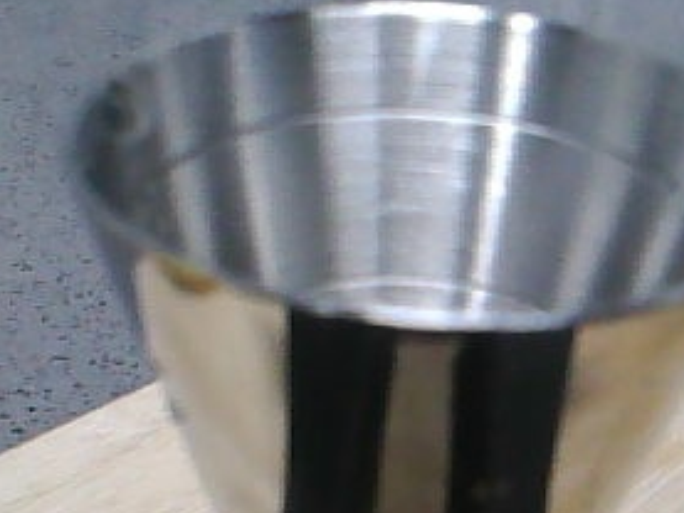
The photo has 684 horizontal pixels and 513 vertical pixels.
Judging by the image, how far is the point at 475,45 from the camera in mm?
115

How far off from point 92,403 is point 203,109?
19.7 centimetres

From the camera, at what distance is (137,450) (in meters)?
0.247

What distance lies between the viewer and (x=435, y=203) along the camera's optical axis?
0.381ft

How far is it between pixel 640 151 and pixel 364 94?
26mm

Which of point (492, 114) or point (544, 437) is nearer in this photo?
point (544, 437)

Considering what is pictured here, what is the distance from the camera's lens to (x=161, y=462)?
0.245 meters

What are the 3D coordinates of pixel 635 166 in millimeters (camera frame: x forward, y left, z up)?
(109, -27, 8)

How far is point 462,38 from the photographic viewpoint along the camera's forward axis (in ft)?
0.375

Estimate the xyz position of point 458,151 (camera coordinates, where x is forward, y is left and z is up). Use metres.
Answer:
(0.116, -0.011, 0.010)

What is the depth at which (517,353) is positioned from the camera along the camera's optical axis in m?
0.064

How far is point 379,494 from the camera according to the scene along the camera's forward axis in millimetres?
72

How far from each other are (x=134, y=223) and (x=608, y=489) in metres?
0.041

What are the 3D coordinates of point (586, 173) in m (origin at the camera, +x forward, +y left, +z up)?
(0.112, -0.023, 0.008)

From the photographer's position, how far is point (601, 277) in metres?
0.108

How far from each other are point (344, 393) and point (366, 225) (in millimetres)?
51

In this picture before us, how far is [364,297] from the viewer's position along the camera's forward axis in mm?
117

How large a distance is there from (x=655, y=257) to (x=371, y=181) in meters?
0.028

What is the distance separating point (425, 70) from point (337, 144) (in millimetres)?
11
